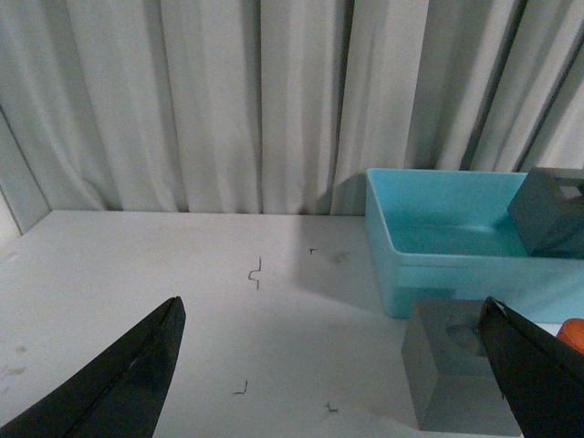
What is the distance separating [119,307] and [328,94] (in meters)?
0.413

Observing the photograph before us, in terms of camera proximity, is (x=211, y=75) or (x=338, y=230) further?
(x=338, y=230)

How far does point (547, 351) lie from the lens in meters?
0.077

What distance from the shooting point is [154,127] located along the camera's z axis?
0.572m

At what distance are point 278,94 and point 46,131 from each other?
1.222 ft

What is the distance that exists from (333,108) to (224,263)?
0.286 metres

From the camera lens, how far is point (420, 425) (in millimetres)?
335

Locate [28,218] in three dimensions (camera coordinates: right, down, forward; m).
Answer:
(-0.447, -0.010, 0.613)

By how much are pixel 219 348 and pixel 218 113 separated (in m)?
0.339

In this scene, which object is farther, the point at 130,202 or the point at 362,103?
the point at 130,202

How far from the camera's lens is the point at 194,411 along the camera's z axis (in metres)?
0.348

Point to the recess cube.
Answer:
(457, 374)

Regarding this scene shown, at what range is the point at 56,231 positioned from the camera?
1.992 feet

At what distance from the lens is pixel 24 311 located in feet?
1.502

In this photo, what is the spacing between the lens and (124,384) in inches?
2.79

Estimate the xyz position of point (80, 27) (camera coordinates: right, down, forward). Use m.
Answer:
(-0.285, -0.265, 0.486)

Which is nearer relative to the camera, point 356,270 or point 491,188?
point 356,270

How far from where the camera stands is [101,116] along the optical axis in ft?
1.811
